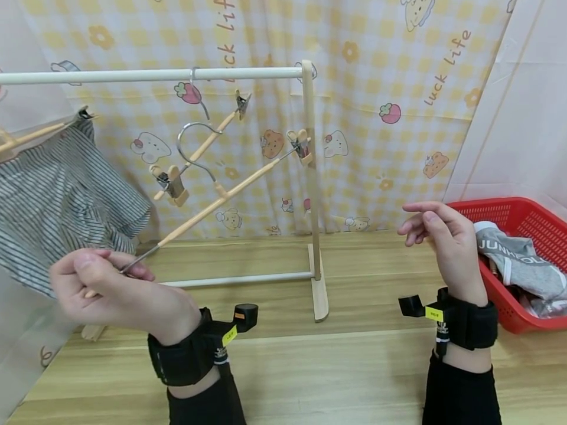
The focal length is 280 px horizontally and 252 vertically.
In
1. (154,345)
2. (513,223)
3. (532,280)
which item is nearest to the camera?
(154,345)

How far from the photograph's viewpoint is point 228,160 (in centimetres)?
60.0

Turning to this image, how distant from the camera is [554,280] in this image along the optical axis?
41.1 centimetres

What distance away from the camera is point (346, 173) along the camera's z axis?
2.049 ft

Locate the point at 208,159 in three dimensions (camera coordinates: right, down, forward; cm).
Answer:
(-15.8, -12.5, 62.1)

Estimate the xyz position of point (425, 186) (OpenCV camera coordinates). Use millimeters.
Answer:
(338, -70, 617)

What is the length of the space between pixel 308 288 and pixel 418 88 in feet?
1.594

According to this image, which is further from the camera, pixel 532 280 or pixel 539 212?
pixel 539 212

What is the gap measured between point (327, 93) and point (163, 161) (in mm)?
368

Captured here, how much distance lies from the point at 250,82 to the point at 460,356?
1.841ft

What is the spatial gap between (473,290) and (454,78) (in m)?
0.448

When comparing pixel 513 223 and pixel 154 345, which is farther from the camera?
pixel 513 223

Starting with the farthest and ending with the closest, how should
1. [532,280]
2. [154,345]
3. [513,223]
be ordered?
[513,223] → [532,280] → [154,345]

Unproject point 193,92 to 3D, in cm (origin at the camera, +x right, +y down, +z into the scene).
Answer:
(-16.2, -24.3, 53.3)

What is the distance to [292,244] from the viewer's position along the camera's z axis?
28.10 inches

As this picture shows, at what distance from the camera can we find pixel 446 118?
1.731 ft

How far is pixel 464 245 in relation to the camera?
0.939 ft

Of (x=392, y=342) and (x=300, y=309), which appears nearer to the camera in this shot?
(x=392, y=342)

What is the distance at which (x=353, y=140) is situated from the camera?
1.837 ft

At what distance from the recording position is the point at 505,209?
2.036ft

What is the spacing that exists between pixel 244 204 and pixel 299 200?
0.433 ft

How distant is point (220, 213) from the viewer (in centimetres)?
71.6

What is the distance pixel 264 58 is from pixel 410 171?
38.2cm
